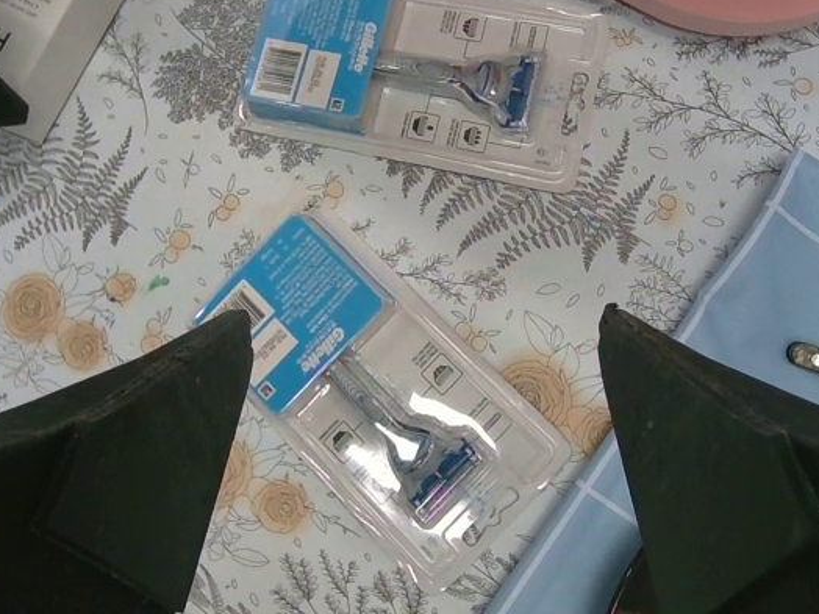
Is the dark patterned utensil handle near column 810, row 356 leftwards compared to the claw? No.
How far is the slim white cardboard box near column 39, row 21 in front of your fingers, counting only the direction they point? 23.5 cm.
How should I move, left or right, to get my gripper in line with the slim white cardboard box? Left.
I need to line up with the blister pack near column 410, row 427. How far sideways? Left: 0.9 cm.
